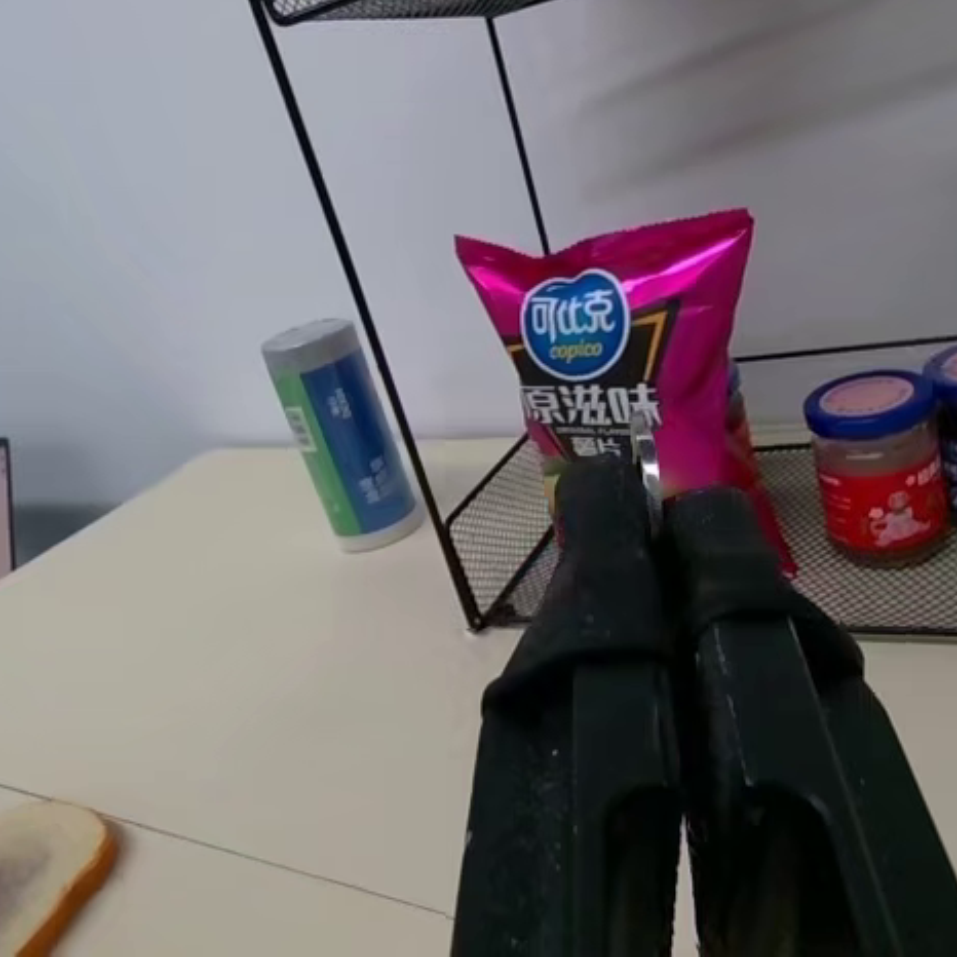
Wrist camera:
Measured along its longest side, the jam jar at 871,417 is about 4 inches.
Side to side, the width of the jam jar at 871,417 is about 2 inches.
